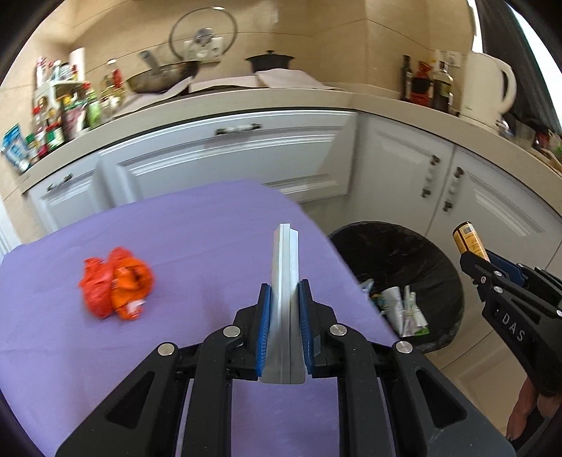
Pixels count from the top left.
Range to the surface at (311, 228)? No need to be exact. 27 cm.
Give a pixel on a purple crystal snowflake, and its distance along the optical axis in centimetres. Not found.
